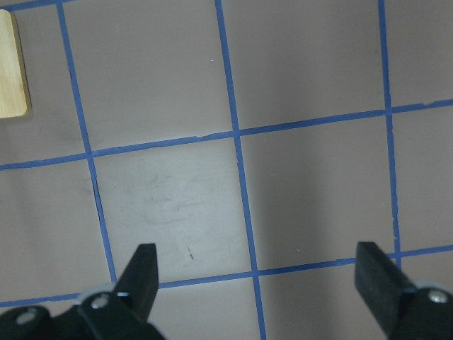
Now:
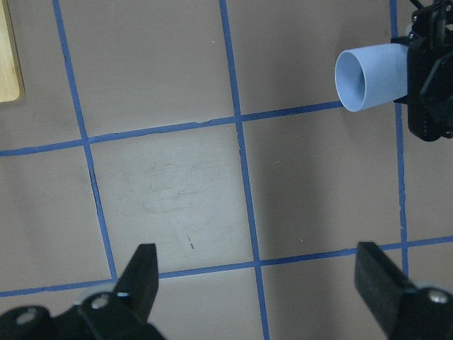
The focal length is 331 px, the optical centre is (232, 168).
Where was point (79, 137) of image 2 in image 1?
[83, 151]
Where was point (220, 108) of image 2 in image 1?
[219, 123]
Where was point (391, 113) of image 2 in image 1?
[383, 128]
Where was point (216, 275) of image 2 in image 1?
[215, 285]
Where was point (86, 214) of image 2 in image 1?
[89, 225]
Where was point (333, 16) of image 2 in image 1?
[325, 36]
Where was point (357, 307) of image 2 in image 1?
[353, 317]
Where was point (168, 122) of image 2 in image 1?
[168, 136]
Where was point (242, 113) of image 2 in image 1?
[240, 128]
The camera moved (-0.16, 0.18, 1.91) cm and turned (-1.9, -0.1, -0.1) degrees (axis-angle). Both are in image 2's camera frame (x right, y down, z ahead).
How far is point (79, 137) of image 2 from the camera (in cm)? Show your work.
Match in image 1: (83, 151)
Lens distortion: small
With the camera's turn undone = (83, 151) rotated by (1.9, 0.1, 0.1) degrees = (83, 140)
Shift in x = 83 - 79 = 4 px, too small to triangulate
Estimated depth ≈ 50.6 cm
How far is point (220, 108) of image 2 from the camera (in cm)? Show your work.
Match in image 1: (219, 123)
Lens distortion: small
With the camera's turn undone = (219, 123) rotated by (1.9, 0.1, 0.1) degrees = (220, 112)
Shift in y = 112 - 108 = 4 px, too small to triangulate
Estimated depth ≈ 49.6 cm
